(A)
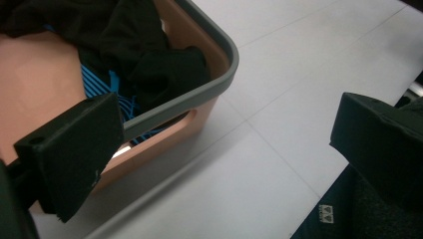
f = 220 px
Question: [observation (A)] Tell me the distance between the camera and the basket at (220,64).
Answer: 182 millimetres

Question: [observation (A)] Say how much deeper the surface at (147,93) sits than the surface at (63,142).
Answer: 112 millimetres

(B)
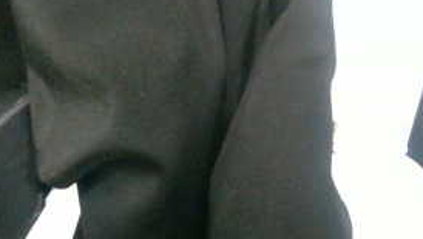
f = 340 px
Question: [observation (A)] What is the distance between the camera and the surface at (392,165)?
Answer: 65 millimetres

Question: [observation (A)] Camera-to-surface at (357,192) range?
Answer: 219 millimetres

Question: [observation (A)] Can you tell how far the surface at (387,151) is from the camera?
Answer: 66 millimetres

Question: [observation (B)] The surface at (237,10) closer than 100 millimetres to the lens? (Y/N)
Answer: Y

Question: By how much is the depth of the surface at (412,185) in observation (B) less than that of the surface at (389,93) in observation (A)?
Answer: 182 millimetres

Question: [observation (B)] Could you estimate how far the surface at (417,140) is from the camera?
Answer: 87 millimetres

